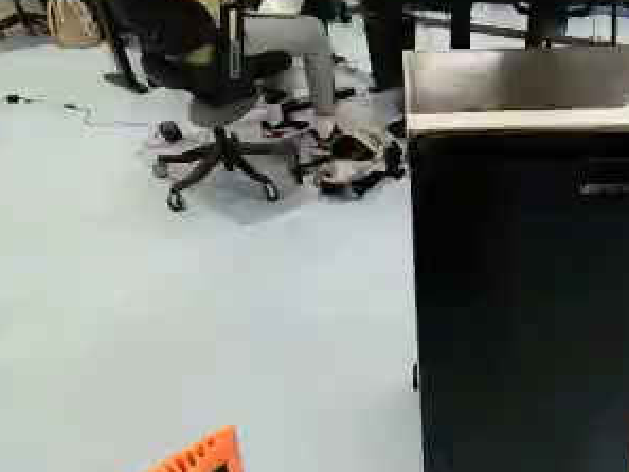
Which is the more faraway one, the pale floor seen at (301, 373) or the fridge seen at (589, 307)?
=> pale floor
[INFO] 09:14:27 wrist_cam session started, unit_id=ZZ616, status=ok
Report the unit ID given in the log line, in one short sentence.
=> The unit ID in the log line is ZZ616.
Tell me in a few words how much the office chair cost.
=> Can't tell from the photo.
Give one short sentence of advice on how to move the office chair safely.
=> Wait until the person gets up, then roll it slowly, keeping its wheels clear of the cable on the floor.
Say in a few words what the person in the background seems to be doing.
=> Sitting on an office chair.
